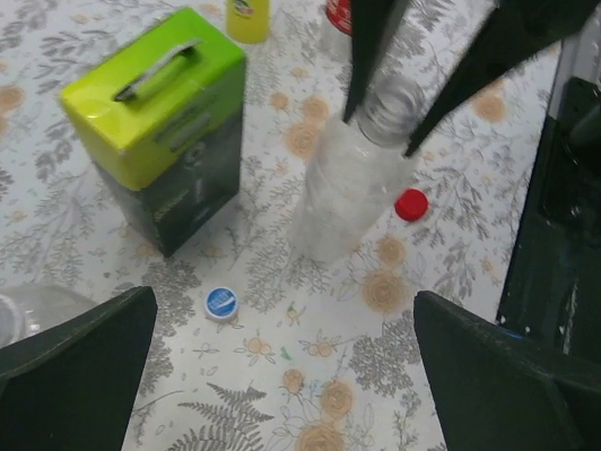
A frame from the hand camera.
From where the picture was taken, the red cap at (411, 206) is about 0.44 metres away.
The estimated depth of point (547, 218) from the camera is 0.47 metres.
Between point (258, 116) and point (25, 248), the more distant from the lens is point (258, 116).
The z-distance from the camera to point (107, 216) is 0.40 metres.
From the lens, point (589, 107) is about 0.53 metres away.
Point (392, 252) has a depth from the camera of 0.43 metres.
By my estimate, point (354, 447) is 0.36 metres from the camera.
The segment joining point (354, 447) and the red cap at (411, 206) has a length of 0.23 metres.
